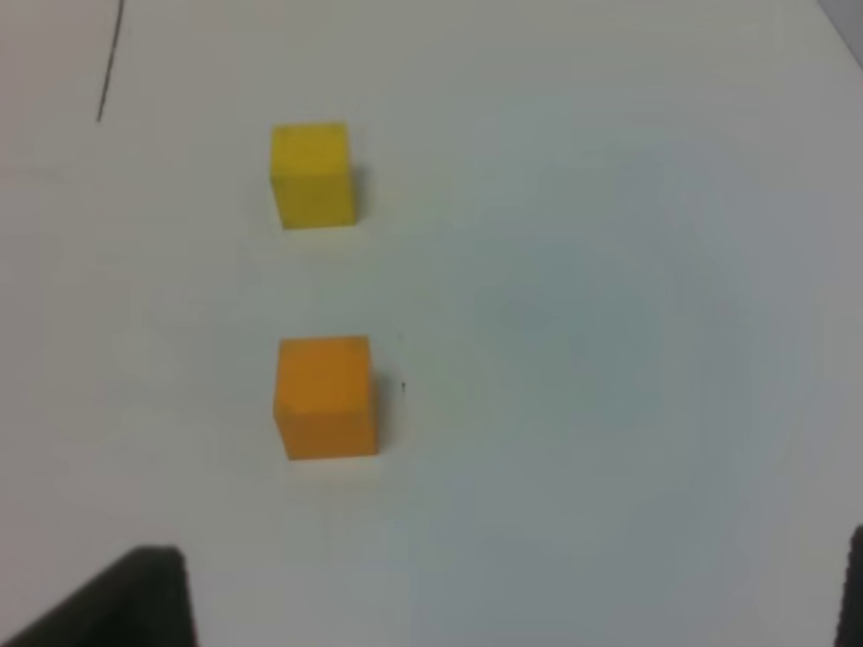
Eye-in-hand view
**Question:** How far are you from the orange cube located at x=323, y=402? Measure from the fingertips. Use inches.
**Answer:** 10.7 in

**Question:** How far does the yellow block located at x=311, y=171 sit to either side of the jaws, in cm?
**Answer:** Left: 7.8 cm

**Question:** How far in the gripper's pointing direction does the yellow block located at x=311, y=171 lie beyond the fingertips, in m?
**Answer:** 0.378 m

